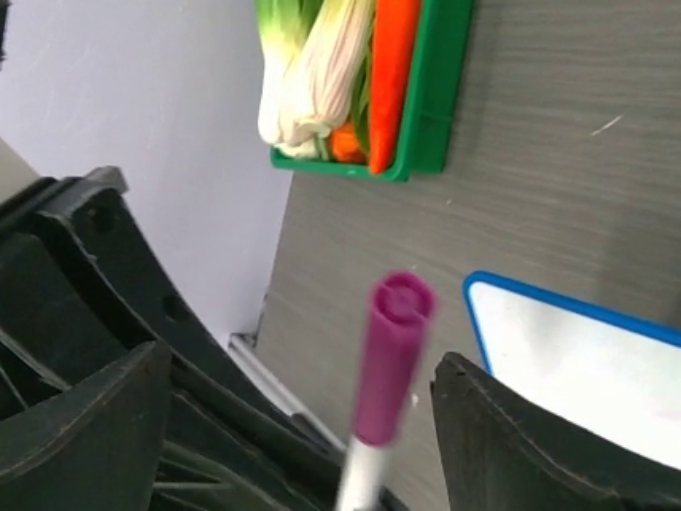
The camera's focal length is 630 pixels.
Measure the straight-line distance from the spot at (463, 80) to the spot at (161, 422). Use cm.
Answer:
around 50.2 cm
Has the spot at (16, 11) got more than 100 cm of space between it and the camera? Reply YES or NO.
Answer:
NO
depth of the spot at (13, 462)
Use cm.
Answer:
around 7.3 cm
Which is further off, the spot at (326, 290) or the spot at (161, 422)?
Answer:
the spot at (326, 290)
If you stretched a string from the spot at (16, 11) straight to the spot at (326, 290), how long would it be? Use cm.
Answer:
around 45.2 cm
If I'm looking through this camera, how far away is the spot at (166, 376)? Use cm.
Answer:
around 13.8 cm
Which one is closer up, the spot at (463, 80) or the spot at (53, 104)?
Answer:
the spot at (463, 80)
What's the 3D distance the spot at (13, 462) to the spot at (166, 376)? Use cm.
Answer:
around 6.6 cm
